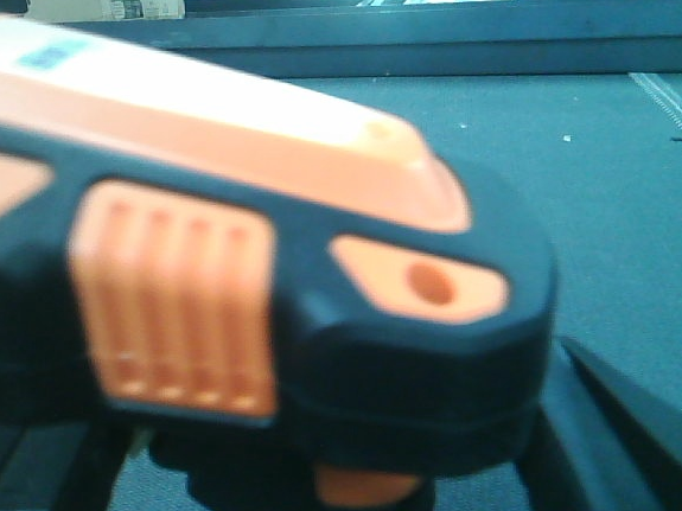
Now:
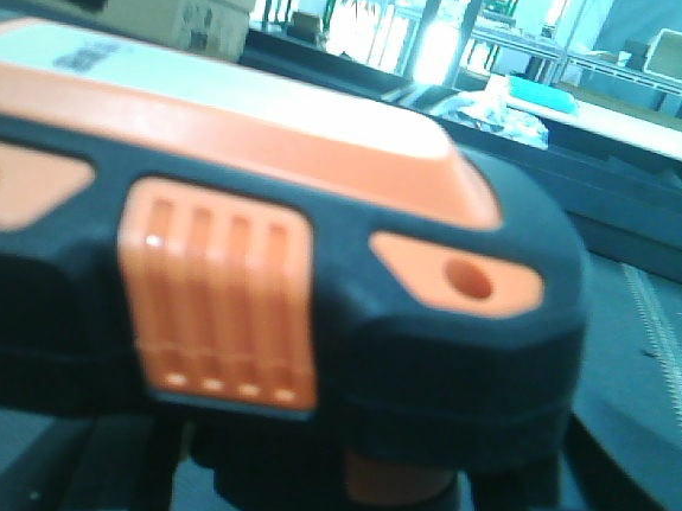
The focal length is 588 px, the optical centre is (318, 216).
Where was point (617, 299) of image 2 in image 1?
[633, 104]
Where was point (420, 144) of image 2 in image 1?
moved
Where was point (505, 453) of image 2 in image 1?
on the gripper
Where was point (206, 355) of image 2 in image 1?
moved
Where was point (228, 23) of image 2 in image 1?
out of view
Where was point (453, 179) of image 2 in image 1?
moved
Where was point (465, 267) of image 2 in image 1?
moved
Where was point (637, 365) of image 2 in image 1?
[671, 153]
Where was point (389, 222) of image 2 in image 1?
moved
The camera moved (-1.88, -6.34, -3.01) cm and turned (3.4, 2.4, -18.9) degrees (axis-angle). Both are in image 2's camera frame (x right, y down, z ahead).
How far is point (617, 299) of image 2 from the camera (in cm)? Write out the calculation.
Same point in image 1: (633, 104)
Lens distortion: small
With the camera's turn undone = (633, 104) rotated by (-3.4, -2.4, 18.9) degrees = (614, 242)
Parallax in y = 242 - 299 = -57 px
Pixels from centre = 242 - 216 = 26 px
Depth = (focal length · move down - pixels from centre · move ahead) / parallax = (588 · (-6.34) - 26 · (-3.01)) / (-57) = (-3727.92 - (-78.26)) / (-57) = -3649.66 / (-57) = 64.0 cm
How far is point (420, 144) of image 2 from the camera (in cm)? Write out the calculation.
Same point in image 1: it moved, so can't triangulate
Estimated depth ≈ 7.8 cm
